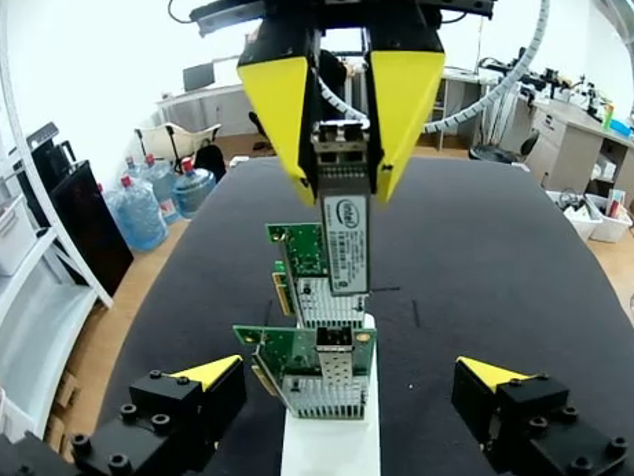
Which object, the silver optical module located at (x=343, y=213) or pixel (x=270, y=279), has more distance to the camera? -> Pixel (x=270, y=279).
Which one is less deep in the scene, pixel (x=246, y=213) or pixel (x=224, y=134)? -> Pixel (x=246, y=213).
Would you say pixel (x=550, y=109) or pixel (x=392, y=22) is farther from the camera? -> Pixel (x=550, y=109).
What's the distance between pixel (x=270, y=279) and the silver optical module located at (x=343, y=213)? I need it in cm. -> 25.8 centimetres.
Say how far pixel (x=392, y=22) is from pixel (x=550, y=109). I need it in cm. -> 202.2 centimetres.
Range to pixel (x=311, y=110)? I need it in cm. -> 10.4 centimetres.
What is the depth value of pixel (x=348, y=212)? I need it in cm. -> 11.0 centimetres.
